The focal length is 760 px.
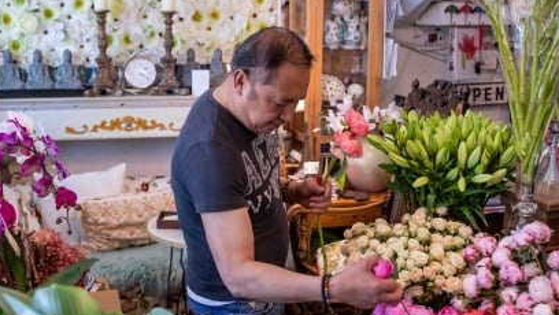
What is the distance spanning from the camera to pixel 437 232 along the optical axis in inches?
68.6

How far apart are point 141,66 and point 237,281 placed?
3010 millimetres

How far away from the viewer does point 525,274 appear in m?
1.52

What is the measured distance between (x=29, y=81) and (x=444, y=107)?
2.29 m

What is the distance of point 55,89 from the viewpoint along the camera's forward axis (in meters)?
4.28

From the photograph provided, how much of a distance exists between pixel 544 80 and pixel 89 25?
10.4 ft

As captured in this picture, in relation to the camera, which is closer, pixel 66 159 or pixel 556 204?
pixel 556 204

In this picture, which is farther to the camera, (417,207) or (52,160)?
(417,207)

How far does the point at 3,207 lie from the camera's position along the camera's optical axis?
1406mm

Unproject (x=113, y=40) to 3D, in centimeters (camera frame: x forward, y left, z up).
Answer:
(445, 98, 69)

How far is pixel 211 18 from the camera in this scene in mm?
4626

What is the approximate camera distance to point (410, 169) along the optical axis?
2010mm

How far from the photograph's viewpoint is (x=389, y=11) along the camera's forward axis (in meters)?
4.71

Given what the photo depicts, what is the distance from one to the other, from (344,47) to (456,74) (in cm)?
118

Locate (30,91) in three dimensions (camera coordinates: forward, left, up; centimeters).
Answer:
(424, 140, 37)

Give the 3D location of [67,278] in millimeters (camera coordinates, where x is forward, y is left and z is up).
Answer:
(997, 282, -161)

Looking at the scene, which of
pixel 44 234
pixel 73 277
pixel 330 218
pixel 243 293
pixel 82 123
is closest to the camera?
pixel 73 277

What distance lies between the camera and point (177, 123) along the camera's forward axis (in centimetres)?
436

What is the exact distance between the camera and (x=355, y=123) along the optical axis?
7.44ft

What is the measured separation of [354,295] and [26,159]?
72cm

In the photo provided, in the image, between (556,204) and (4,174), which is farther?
(556,204)

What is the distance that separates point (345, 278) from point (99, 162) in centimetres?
331

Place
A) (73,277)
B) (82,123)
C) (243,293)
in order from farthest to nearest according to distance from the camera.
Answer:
(82,123), (243,293), (73,277)
